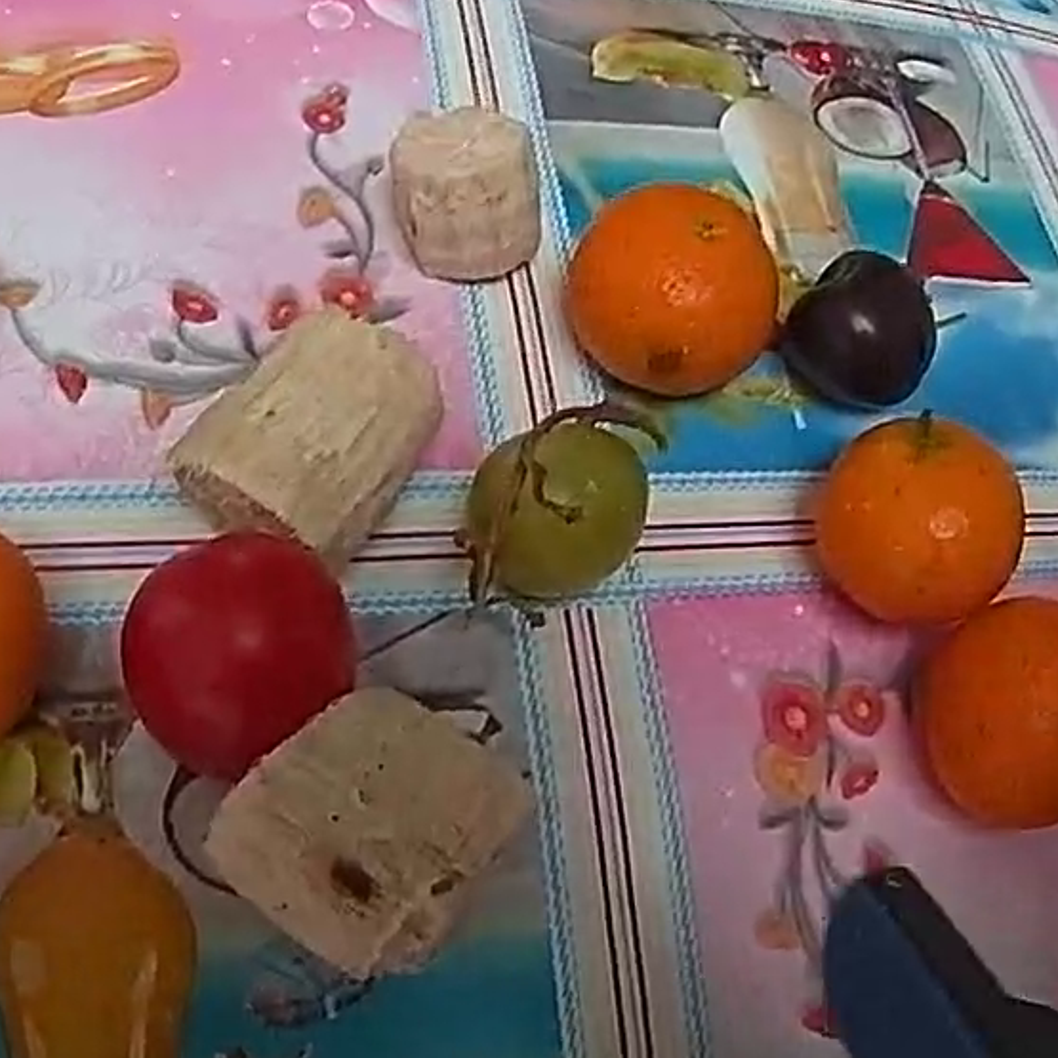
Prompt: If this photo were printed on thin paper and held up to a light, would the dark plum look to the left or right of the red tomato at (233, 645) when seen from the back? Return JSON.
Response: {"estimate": "left"}

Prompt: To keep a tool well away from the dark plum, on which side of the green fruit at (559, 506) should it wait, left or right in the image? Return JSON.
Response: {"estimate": "left"}

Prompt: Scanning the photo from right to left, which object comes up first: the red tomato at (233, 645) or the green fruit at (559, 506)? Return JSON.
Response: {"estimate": "the green fruit"}

